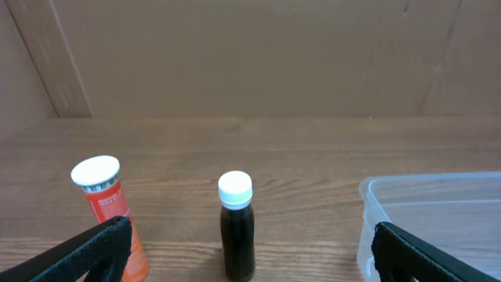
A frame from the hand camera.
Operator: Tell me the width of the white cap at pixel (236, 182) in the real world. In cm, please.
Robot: About 2.8 cm.
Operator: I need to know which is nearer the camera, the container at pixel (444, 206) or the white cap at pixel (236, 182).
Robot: The white cap.
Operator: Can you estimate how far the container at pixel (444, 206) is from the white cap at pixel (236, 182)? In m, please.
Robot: About 0.227 m.
